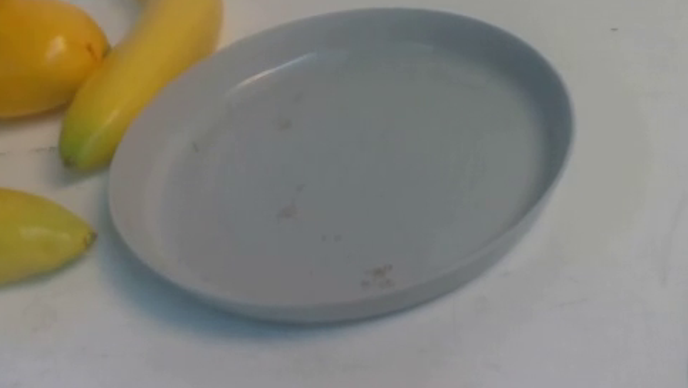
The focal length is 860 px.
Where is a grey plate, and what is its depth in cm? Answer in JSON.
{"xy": [341, 170], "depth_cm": 36.0}
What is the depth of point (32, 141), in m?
0.405
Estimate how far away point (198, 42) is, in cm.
42.2
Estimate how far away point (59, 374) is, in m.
0.297
